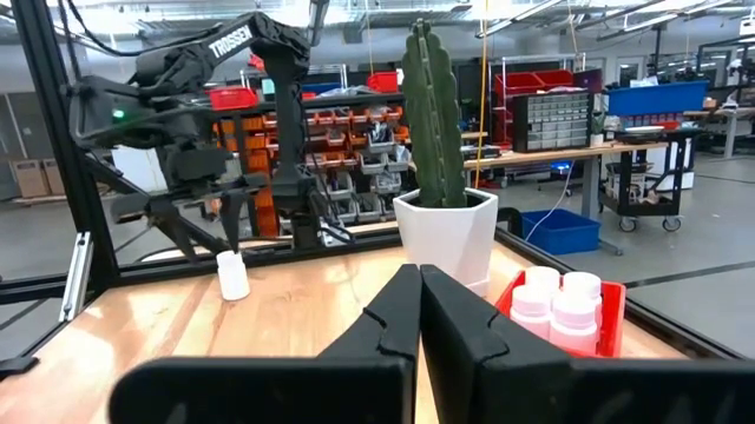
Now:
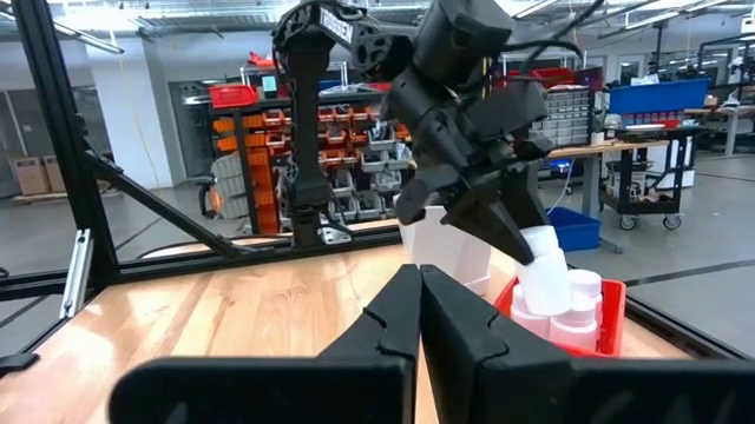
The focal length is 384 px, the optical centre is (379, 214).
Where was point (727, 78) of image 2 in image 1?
[725, 80]
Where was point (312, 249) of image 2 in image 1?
[311, 251]
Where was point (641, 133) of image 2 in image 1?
[640, 135]
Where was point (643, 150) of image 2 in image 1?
[642, 151]
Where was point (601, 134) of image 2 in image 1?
[600, 136]
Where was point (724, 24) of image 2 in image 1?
[723, 26]
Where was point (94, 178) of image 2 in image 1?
[94, 181]
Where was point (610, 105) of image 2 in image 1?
[609, 107]
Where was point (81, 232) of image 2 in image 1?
[81, 235]
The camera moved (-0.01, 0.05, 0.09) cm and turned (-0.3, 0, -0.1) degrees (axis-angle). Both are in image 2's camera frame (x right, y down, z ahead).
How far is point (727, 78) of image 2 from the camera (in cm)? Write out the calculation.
In image 1: (725, 80)
Lens distortion: small
Without the rotation = (725, 80) rotated by (0.3, 0, 0.1) degrees = (726, 78)
Shift in x = 726 - 727 = -1 px, too small to triangulate
Depth by eye ≈ 434.4 cm
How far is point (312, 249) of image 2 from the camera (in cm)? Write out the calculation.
In image 1: (311, 251)
Lens distortion: small
Without the rotation = (311, 251) rotated by (0.3, 0, 0.1) degrees = (311, 249)
Shift in x = 311 - 312 = -1 px, too small to triangulate
Depth by eye ≈ 73.4 cm
